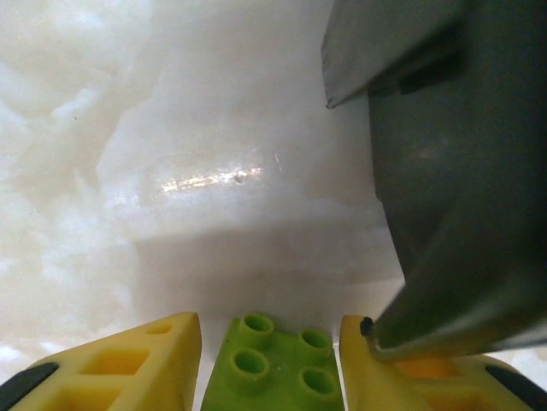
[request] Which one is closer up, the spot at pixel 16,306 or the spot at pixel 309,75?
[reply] the spot at pixel 309,75
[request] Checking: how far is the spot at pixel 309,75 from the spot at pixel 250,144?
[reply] ~1 inch
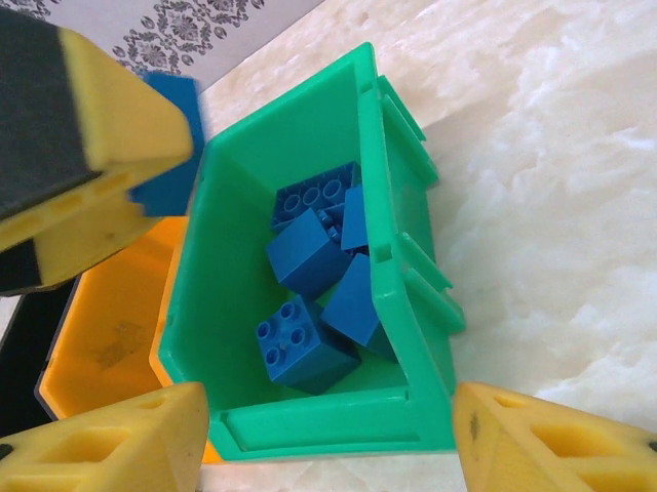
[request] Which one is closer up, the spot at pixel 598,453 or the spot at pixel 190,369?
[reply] the spot at pixel 598,453
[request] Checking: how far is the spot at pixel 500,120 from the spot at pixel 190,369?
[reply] ~8 inches
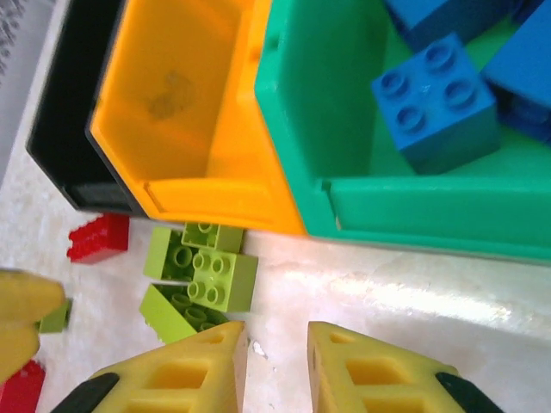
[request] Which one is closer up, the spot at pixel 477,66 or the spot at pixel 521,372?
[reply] the spot at pixel 521,372
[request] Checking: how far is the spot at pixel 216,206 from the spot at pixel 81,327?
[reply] ~9 inches
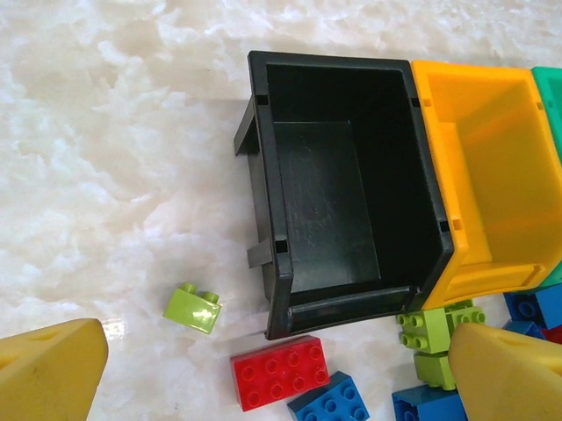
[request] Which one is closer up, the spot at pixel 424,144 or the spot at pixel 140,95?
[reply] the spot at pixel 424,144
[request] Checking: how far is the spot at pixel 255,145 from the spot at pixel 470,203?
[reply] ~9 inches
